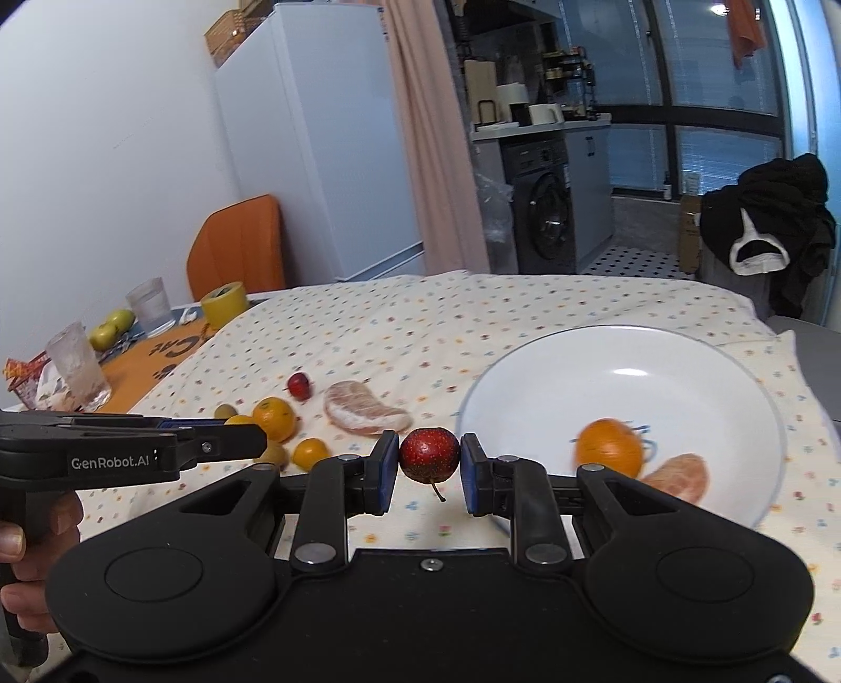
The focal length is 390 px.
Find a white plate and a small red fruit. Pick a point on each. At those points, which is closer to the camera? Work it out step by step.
White plate: pixel (684, 394), depth ≈ 23.7 cm
Small red fruit: pixel (427, 451), depth ≈ 12.7 cm
Comparison: 12.7 < 23.7
Answer: small red fruit
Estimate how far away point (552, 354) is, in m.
0.286
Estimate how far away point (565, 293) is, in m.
0.435
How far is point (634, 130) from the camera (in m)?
2.077
